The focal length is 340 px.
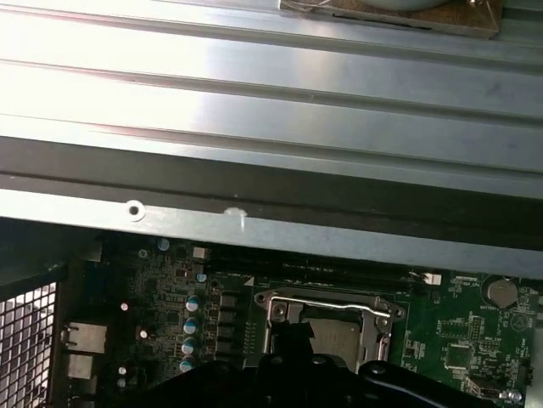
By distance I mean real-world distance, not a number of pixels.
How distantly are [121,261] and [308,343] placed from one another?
0.504 ft

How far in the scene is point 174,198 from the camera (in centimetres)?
7.7

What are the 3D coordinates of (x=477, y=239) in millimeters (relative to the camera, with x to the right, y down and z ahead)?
(49, 7, 78)

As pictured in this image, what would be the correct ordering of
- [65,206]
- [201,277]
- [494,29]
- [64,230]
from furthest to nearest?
[494,29] → [201,277] → [64,230] → [65,206]

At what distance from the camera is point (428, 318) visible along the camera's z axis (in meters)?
0.231

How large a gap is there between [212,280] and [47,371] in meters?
0.106

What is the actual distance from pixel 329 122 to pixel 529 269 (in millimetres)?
192

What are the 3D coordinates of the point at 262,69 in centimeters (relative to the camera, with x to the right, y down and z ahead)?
(-0.7, -10.4, 25.1)

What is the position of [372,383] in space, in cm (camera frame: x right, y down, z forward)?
(3.2, 5.5, 10.5)

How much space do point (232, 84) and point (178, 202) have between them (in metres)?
0.196

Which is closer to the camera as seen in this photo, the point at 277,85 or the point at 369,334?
the point at 369,334

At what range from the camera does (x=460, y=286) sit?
0.231 meters

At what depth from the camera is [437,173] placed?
0.252m

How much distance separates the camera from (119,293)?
0.751ft

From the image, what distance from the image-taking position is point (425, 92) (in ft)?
0.826

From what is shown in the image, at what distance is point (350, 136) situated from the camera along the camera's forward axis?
0.829 ft

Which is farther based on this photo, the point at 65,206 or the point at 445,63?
the point at 445,63

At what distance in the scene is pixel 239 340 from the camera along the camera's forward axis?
23.0 centimetres

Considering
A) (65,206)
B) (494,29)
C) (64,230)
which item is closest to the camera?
(65,206)

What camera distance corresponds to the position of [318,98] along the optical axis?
0.253 metres

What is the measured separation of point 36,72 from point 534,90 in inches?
14.57

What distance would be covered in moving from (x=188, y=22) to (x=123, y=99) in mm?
75

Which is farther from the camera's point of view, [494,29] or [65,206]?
[494,29]
